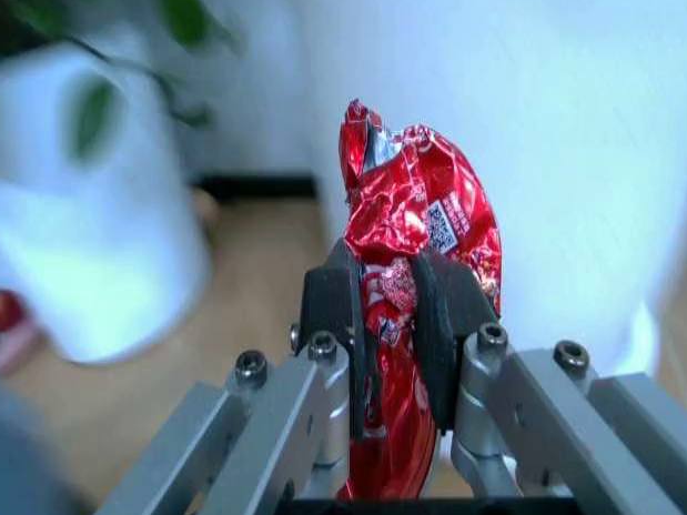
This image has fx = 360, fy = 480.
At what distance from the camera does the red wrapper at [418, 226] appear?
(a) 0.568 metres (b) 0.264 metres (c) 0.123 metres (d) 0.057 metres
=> c
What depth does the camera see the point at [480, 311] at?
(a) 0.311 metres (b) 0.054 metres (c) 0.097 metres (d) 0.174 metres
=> c
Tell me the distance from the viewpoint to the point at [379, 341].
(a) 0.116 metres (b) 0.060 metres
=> a
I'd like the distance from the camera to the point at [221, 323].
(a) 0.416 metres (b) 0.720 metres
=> b
